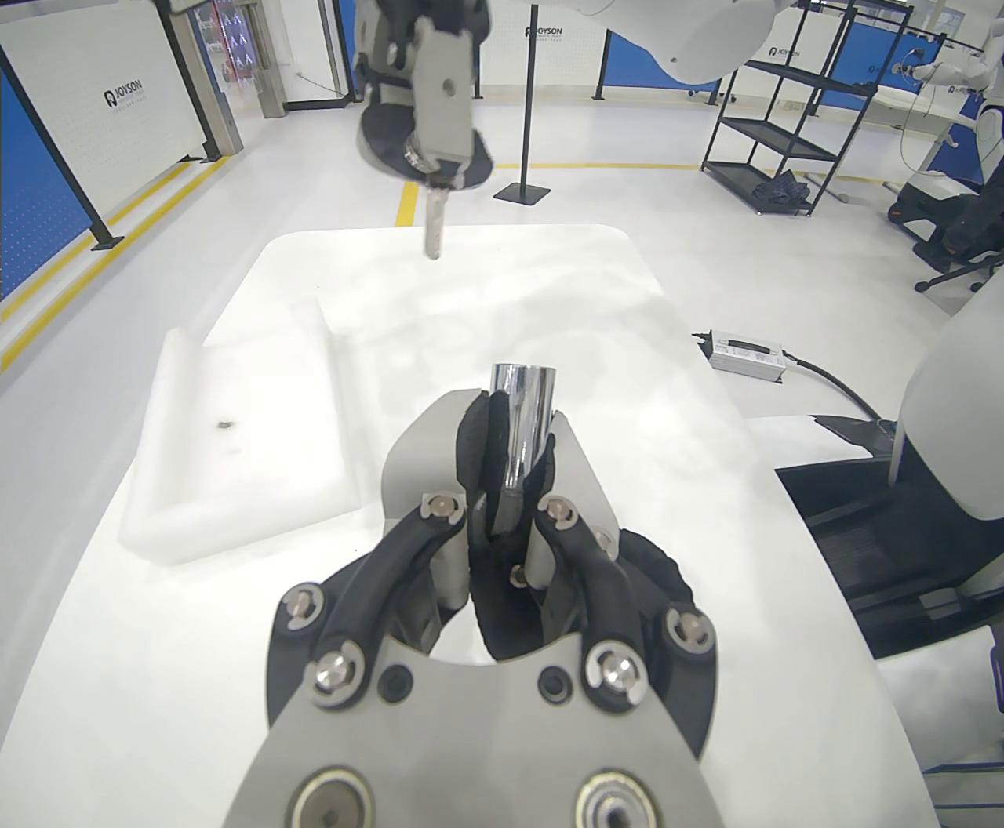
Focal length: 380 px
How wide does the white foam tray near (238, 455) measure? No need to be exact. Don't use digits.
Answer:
Sixteen centimetres
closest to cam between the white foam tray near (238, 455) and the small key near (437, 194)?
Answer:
The small key
